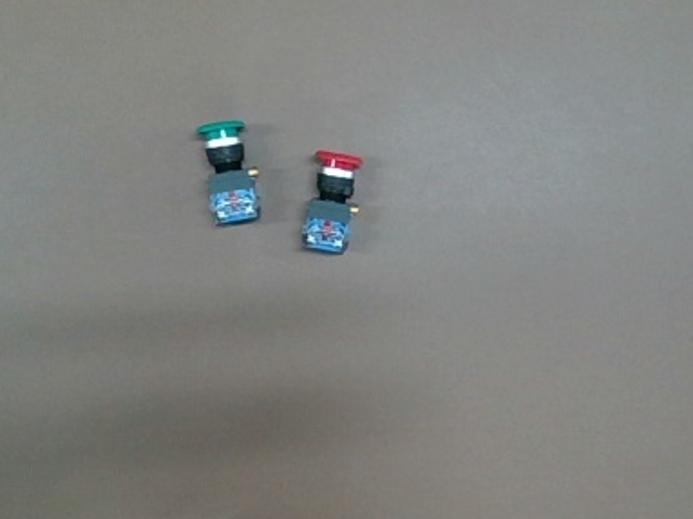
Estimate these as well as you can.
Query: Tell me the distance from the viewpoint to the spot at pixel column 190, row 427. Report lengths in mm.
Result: 596
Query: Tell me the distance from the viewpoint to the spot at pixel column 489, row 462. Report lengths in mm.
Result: 590
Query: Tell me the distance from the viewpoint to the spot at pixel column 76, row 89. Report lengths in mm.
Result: 580
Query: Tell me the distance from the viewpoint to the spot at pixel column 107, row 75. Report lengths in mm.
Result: 578
